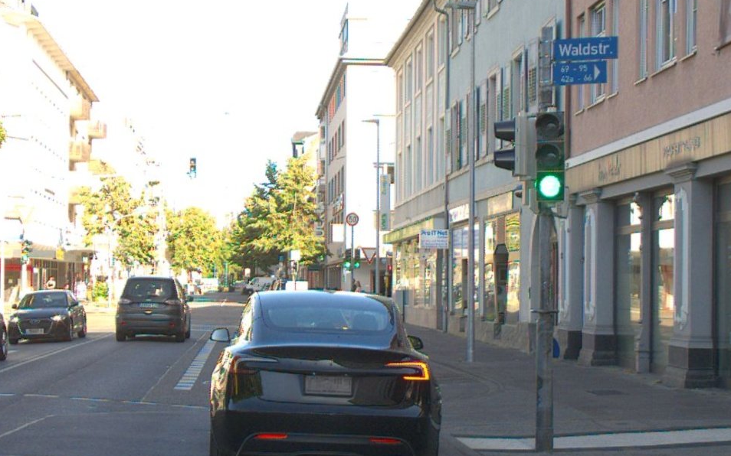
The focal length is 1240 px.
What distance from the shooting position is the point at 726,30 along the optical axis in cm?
1784

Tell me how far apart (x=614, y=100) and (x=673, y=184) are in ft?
10.1

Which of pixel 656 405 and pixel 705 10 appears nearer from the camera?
pixel 656 405

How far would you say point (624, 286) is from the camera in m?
23.9

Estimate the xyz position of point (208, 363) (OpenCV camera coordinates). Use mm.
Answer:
(-3187, 2628, 24978)

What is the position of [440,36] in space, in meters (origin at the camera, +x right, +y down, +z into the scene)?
(2.63, -6.39, 43.73)

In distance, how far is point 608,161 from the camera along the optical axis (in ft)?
76.4

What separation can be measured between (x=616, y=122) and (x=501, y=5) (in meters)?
11.0

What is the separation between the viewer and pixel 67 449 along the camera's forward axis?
11.3 m

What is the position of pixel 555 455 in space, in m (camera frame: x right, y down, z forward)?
(1.76, 2.03, 11.61)

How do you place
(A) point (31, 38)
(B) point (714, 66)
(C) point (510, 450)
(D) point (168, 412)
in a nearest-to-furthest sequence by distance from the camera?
(C) point (510, 450), (D) point (168, 412), (B) point (714, 66), (A) point (31, 38)

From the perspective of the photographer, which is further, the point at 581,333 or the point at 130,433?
the point at 581,333

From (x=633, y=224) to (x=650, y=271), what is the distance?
1423 mm

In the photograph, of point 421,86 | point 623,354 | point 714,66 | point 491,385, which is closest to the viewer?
point 714,66

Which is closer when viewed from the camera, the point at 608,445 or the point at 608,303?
the point at 608,445

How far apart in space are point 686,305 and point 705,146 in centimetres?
237

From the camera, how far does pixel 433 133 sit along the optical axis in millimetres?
45100

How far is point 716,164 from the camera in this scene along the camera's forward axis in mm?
18279

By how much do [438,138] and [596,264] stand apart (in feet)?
66.9

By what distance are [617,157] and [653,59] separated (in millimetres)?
2181

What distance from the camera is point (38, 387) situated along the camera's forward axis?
59.9 feet

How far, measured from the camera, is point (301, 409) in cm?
885

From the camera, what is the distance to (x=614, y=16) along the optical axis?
925 inches
